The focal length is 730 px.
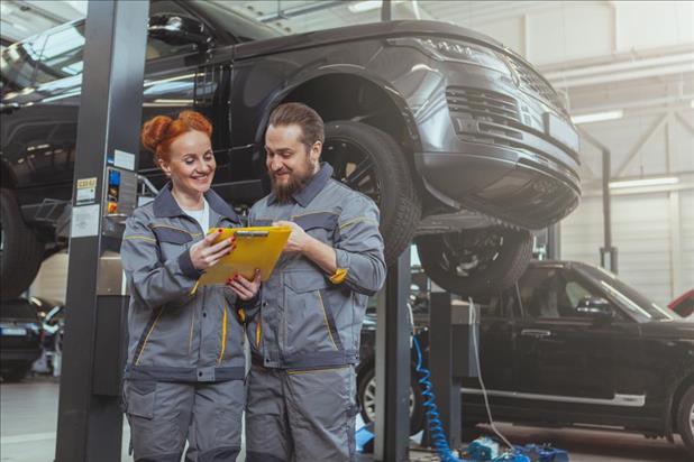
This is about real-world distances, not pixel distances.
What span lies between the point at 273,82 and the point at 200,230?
135 cm

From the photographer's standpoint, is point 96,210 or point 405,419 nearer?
point 96,210

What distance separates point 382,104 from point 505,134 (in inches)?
20.7

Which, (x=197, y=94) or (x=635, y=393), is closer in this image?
(x=197, y=94)

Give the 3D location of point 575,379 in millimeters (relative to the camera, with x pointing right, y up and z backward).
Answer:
(1568, -1021, -5012)

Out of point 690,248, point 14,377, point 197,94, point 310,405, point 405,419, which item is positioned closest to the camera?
point 310,405

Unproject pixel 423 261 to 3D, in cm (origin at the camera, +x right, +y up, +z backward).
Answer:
(44, -18, -417)

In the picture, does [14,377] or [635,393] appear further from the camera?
[14,377]

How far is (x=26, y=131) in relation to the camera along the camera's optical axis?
417 cm

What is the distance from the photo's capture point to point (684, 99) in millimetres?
10508

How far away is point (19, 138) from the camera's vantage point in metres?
4.24

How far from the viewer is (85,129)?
2.70 m

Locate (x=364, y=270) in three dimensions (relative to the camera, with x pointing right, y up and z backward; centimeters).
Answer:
(4, -10, -178)

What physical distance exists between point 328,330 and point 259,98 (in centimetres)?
162

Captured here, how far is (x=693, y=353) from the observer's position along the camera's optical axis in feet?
15.4

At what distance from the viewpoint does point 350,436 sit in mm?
1814

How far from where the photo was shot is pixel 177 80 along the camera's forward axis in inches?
135

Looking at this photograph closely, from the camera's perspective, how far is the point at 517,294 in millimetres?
5395

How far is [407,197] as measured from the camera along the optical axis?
271cm

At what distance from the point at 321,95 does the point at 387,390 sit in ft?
5.90

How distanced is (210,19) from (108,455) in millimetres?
1980

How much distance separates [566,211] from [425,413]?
7.50ft

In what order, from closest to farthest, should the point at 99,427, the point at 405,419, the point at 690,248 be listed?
the point at 99,427 < the point at 405,419 < the point at 690,248
